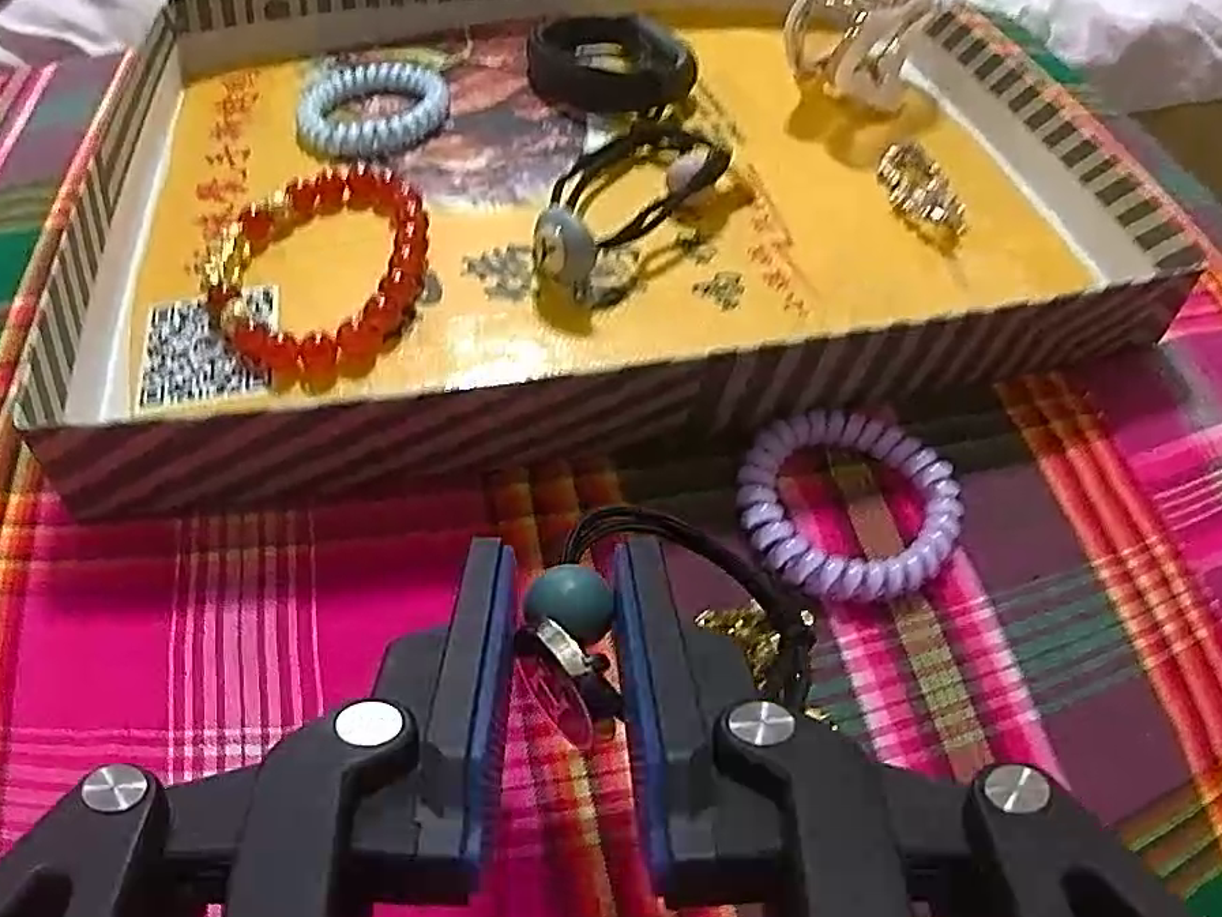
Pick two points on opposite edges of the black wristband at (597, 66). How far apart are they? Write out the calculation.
Physical size ≈ 6.0 cm
Edges: (529, 66), (696, 66)
Apparent size = 696 - 529 = 167 px
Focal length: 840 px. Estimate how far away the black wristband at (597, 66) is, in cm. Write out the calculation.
Depth = focal length · physical size / apparent size = 840 · 6.0 / 167 = 30.2 cm
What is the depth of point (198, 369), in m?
0.203
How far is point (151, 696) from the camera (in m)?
0.145
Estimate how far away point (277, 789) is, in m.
0.067
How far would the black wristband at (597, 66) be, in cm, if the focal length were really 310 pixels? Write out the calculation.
Depth = focal length · physical size / apparent size = 310 · 6.0 / 167 = 11.1 cm
